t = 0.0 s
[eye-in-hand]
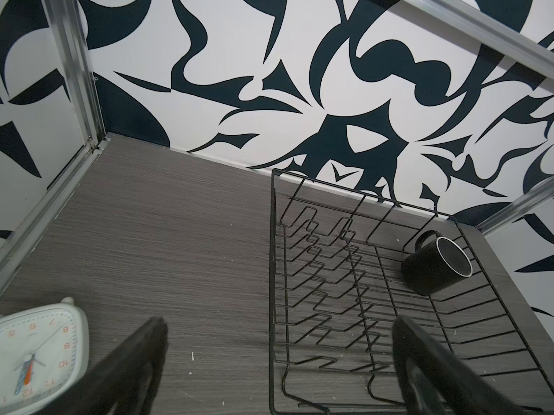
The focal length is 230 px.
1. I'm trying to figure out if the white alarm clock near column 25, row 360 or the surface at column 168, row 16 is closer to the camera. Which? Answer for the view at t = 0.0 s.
white alarm clock near column 25, row 360
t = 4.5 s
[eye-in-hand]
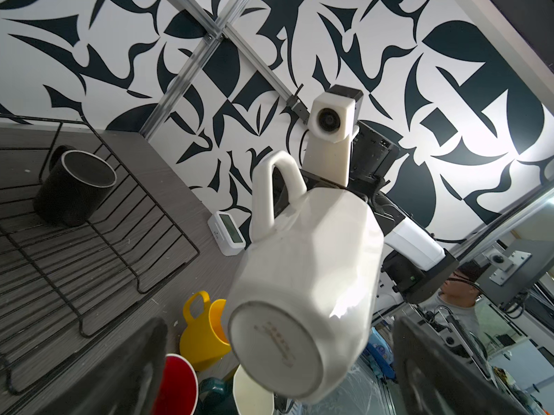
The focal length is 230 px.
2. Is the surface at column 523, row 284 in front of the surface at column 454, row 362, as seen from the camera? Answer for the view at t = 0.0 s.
no
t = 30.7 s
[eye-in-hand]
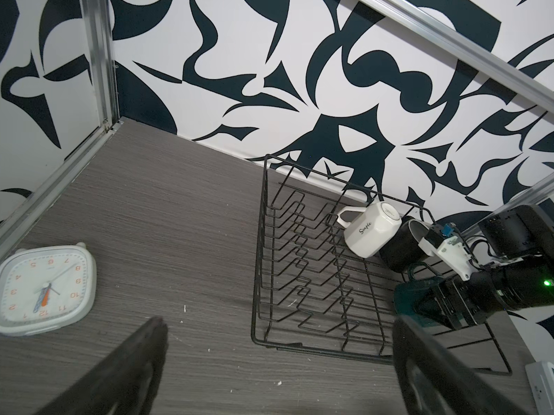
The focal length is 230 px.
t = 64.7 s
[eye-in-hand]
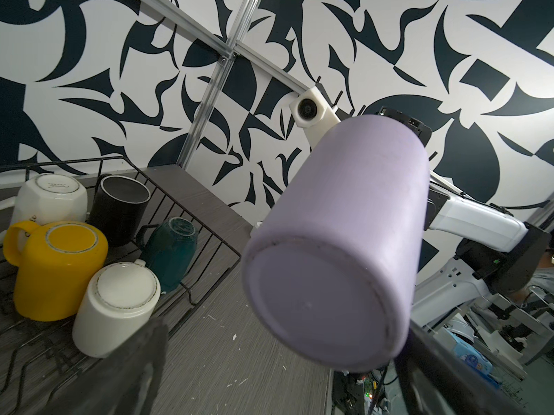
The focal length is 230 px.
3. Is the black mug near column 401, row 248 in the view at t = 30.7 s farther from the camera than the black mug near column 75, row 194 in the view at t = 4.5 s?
yes
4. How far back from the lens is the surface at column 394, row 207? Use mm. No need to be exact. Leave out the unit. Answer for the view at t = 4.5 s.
340
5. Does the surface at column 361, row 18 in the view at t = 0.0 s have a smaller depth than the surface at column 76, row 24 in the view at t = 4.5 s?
yes
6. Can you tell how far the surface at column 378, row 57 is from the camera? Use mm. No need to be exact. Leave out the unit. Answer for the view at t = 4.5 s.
686
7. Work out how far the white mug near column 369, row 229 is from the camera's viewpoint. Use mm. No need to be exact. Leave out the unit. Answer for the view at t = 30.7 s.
497
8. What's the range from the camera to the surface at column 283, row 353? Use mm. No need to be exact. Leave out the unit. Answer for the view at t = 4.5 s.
97
